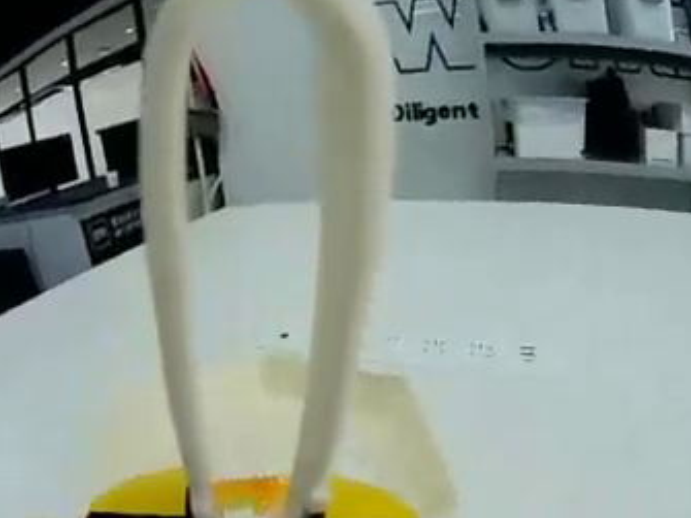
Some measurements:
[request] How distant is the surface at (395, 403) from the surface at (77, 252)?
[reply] Around 2.07 metres.
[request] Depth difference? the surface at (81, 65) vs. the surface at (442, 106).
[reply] Around 0.93 metres.
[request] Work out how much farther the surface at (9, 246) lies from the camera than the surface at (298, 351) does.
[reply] Around 1.61 metres.
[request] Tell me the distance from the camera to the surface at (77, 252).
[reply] Around 1.85 metres.
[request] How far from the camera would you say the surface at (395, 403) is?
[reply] Around 0.28 metres.
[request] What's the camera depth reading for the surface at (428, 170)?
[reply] Around 2.52 metres.
